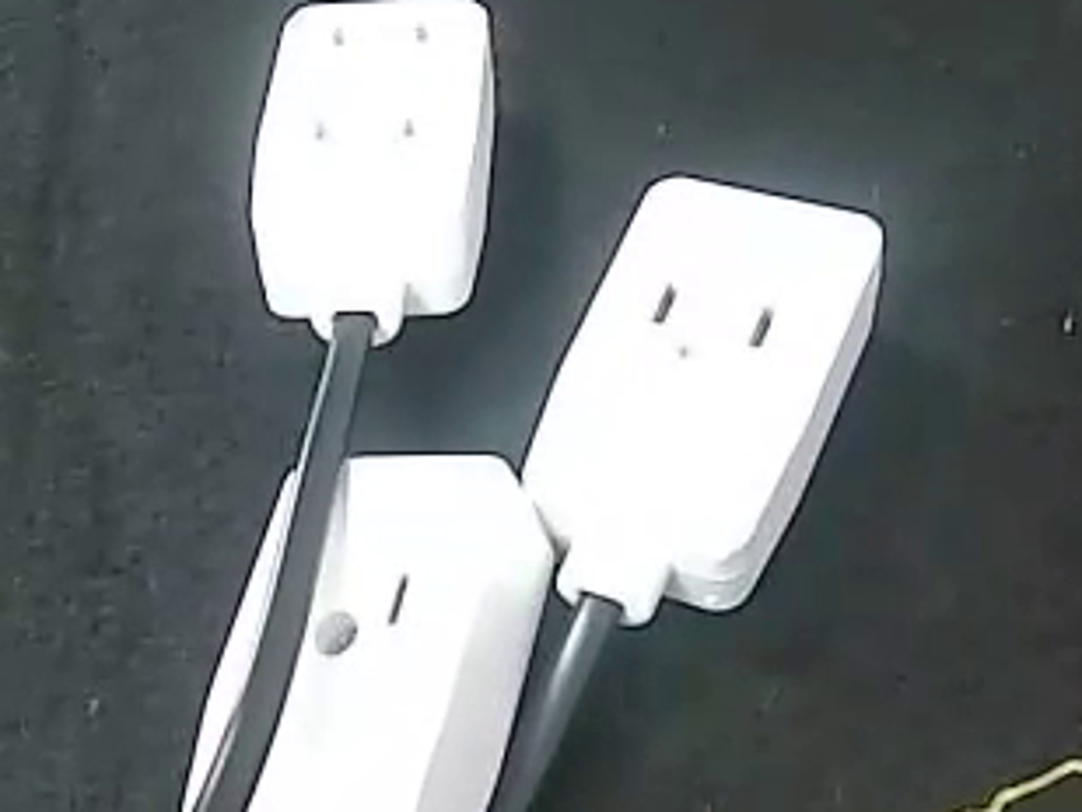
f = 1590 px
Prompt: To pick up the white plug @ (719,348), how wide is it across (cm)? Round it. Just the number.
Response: 3

